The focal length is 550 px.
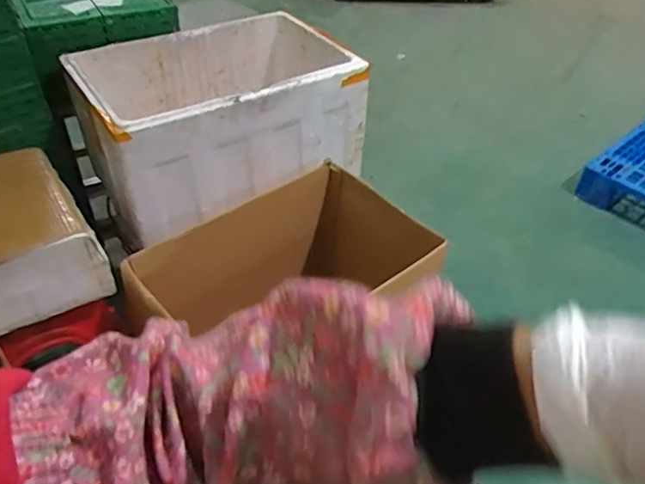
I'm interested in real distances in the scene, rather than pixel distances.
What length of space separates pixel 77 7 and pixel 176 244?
78.6 centimetres

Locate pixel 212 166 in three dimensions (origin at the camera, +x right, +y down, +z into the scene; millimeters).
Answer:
(-260, -179, 1304)

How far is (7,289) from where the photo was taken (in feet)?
3.249

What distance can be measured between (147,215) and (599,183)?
157.8cm

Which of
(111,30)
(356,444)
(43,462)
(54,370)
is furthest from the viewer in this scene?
(111,30)

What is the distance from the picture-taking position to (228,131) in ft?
4.143

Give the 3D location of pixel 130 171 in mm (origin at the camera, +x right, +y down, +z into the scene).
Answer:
(-423, -156, 1220)

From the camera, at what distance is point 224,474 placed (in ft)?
0.750

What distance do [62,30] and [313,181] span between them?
0.826m

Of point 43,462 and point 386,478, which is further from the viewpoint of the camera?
point 43,462

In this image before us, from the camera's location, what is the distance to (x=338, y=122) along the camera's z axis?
1420 mm

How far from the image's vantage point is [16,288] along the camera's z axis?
1.005 meters

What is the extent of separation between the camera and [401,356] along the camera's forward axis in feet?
0.607

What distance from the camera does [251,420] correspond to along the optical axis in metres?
0.227

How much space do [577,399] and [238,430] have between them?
0.130 metres

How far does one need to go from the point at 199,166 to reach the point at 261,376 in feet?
3.656

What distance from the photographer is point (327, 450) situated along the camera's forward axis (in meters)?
0.221

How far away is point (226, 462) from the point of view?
0.227 meters

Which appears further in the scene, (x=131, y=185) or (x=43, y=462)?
(x=131, y=185)

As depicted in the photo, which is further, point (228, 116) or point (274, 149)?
point (274, 149)

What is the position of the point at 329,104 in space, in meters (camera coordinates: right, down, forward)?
(0.017, -0.343, 1.371)

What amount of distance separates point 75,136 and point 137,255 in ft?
3.758

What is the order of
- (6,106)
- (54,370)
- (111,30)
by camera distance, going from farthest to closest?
1. (111,30)
2. (6,106)
3. (54,370)
